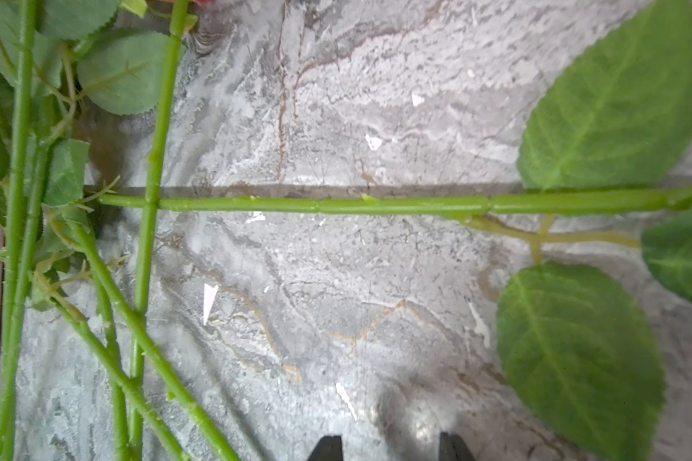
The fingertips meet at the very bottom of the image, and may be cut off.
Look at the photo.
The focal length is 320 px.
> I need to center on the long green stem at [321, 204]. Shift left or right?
Left
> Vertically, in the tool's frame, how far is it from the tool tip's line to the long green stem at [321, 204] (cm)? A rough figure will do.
6cm up
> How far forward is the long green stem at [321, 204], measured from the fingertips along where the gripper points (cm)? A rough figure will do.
4cm
